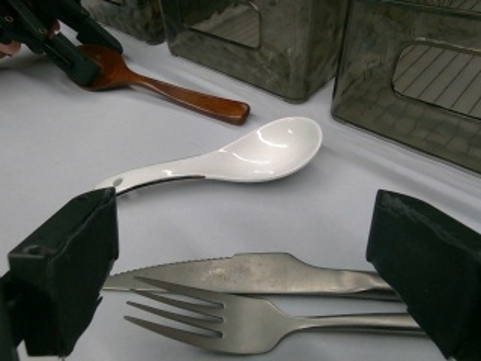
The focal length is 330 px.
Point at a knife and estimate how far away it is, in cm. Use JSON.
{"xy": [247, 274], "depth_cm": 14.7}
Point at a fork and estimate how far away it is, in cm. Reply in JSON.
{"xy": [247, 327], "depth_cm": 13.1}
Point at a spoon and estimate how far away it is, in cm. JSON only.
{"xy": [116, 77], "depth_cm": 26.8}
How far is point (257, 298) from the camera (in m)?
0.14
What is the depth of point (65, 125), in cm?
24.9
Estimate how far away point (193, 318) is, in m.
0.14
